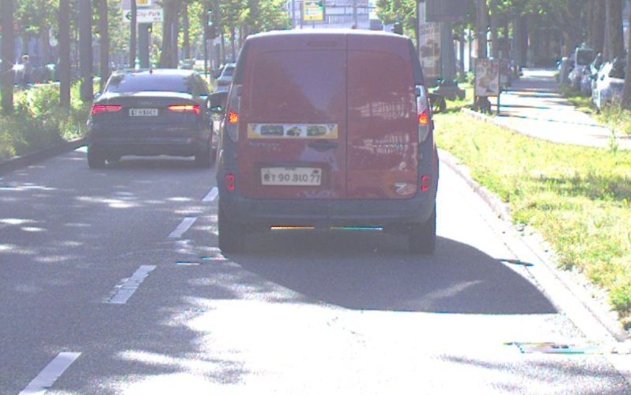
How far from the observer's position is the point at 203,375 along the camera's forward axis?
13.5m

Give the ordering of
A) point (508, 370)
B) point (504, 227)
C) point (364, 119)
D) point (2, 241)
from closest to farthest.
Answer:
point (508, 370), point (364, 119), point (2, 241), point (504, 227)

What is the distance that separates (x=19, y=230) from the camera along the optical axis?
24.1 meters

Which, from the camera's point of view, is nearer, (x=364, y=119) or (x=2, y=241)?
(x=364, y=119)

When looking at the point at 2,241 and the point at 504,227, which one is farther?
the point at 504,227

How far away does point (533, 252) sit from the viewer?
2213 centimetres

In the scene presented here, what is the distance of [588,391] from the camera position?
43.3ft

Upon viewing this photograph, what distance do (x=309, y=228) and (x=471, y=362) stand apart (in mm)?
6629

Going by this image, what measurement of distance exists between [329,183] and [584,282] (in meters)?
2.28

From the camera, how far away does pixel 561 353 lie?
15031mm

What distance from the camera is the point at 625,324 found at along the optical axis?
53.6 ft

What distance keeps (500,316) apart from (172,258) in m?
4.79

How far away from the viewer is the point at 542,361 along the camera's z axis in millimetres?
14594

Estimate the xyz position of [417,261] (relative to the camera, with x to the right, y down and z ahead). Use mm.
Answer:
(783, 489, 20786)

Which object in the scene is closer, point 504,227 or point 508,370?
point 508,370

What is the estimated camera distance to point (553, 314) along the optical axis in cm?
1712

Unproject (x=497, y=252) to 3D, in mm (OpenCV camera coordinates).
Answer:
(1482, 444, 22078)

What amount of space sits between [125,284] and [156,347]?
3791 millimetres

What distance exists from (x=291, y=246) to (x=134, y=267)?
7.92 ft

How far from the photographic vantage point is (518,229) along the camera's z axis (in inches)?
976

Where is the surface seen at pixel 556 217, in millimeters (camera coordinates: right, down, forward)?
(2178, 180, 24479)

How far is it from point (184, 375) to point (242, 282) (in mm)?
5594

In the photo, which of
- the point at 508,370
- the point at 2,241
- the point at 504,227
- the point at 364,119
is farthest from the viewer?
the point at 504,227
